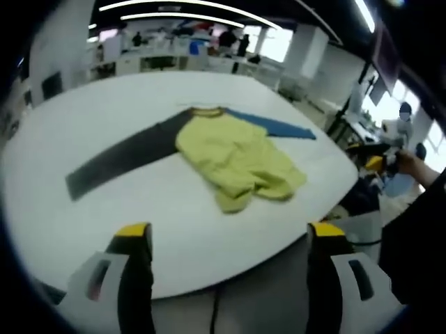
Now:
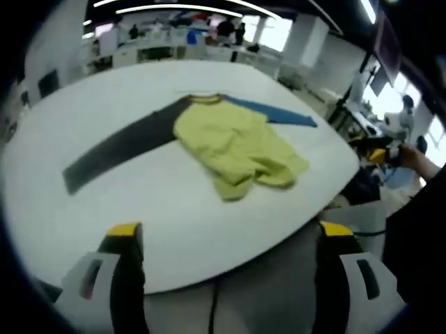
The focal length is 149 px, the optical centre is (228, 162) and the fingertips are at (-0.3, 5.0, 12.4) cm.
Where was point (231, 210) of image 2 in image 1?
[231, 222]
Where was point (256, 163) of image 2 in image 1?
[256, 176]
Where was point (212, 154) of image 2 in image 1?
[214, 168]
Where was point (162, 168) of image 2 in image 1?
[164, 180]
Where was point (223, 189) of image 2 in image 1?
[224, 201]
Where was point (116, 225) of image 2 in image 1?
[125, 226]
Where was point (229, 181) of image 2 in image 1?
[230, 195]
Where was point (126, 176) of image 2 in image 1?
[129, 186]
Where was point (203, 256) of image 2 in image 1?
[205, 264]
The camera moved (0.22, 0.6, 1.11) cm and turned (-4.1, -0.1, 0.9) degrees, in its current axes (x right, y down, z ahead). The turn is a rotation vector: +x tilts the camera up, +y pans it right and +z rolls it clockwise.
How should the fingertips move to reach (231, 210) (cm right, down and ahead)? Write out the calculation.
Same point in image 1: (231, 222)
Lens distortion: small
Without the rotation = (231, 222) rotated by (4.1, 0.1, -0.9) degrees = (232, 210)
Parallax in x = 232 - 231 = 1 px, too small to triangulate
Depth: about 26.0 cm
Right of the camera: about 0.5 cm
Down from the camera: about 8.7 cm
Offset = (right, down, depth) - fingertips = (0.5, 8.7, 26.0) - (-0.3, 5.0, 12.4) = (0.8, 3.7, 13.6) cm
Between the fingers? no
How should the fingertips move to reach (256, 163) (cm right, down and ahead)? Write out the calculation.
Same point in image 1: (256, 176)
Lens distortion: small
Without the rotation = (256, 176) rotated by (4.1, 0.1, -0.9) degrees = (256, 165)
Parallax in y = 165 - 163 = 2 px, too small to triangulate
Depth: about 33.0 cm
Right of the camera: about 6.3 cm
Down from the camera: about 0.1 cm
Offset = (right, down, depth) - fingertips = (6.3, 0.1, 33.0) - (-0.3, 5.0, 12.4) = (6.6, -4.9, 20.6) cm
Between the fingers? no
